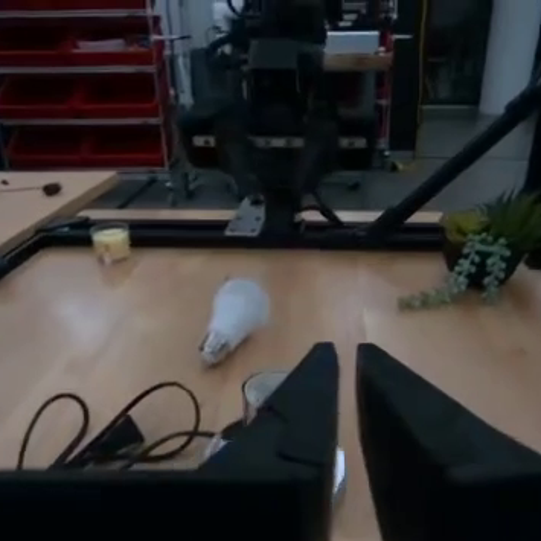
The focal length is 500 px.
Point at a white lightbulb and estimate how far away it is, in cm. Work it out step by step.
Location: (240, 307)
Edge pixels: (206, 336), (262, 289)
Span in pixels = sqrt((262 - 206)^2 + (336 - 289)^2) = 73 px
Actual span: about 7.2 cm
Depth = focal length * actual span / span in pixels = 500 * 7.2 / 73 = 49.3 cm
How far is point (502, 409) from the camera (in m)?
0.410
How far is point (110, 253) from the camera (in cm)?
66.9
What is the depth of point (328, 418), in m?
0.072
